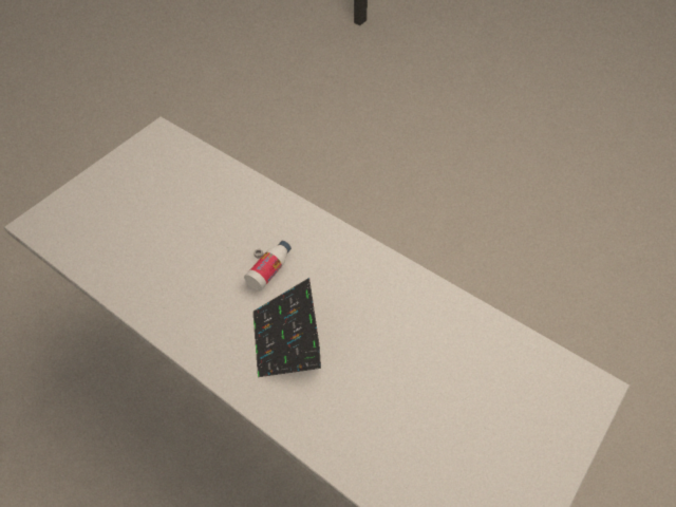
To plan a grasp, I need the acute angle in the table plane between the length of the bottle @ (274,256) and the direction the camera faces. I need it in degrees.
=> 33
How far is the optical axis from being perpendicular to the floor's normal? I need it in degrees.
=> 53
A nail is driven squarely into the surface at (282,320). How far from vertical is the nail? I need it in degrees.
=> 38
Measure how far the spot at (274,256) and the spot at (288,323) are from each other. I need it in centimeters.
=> 18.2
